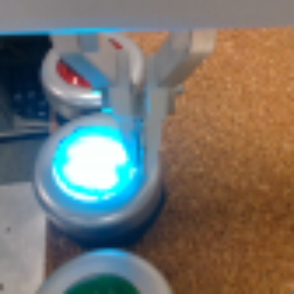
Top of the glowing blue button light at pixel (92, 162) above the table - 2 in.
